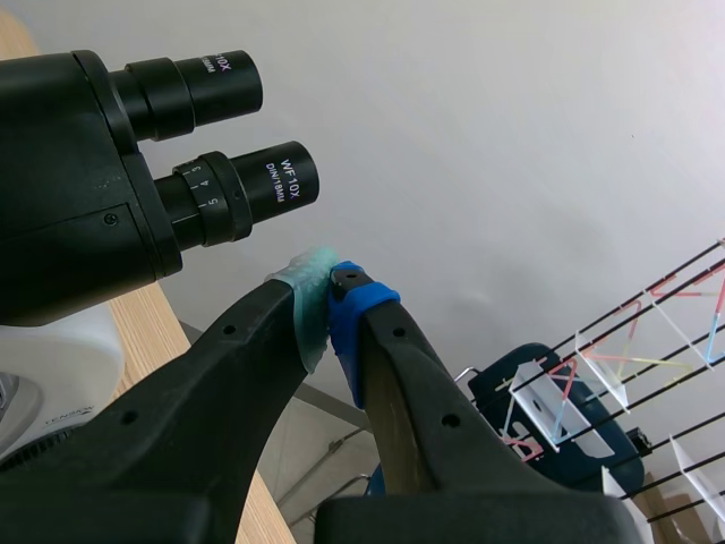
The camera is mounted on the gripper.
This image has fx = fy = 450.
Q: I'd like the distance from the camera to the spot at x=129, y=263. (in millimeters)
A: 146
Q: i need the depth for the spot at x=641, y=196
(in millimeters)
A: 1037
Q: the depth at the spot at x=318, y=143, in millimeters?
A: 1022
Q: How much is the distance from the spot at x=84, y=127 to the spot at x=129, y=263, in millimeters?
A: 44
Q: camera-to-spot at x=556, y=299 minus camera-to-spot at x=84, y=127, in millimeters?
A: 1108
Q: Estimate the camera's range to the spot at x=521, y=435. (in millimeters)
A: 980
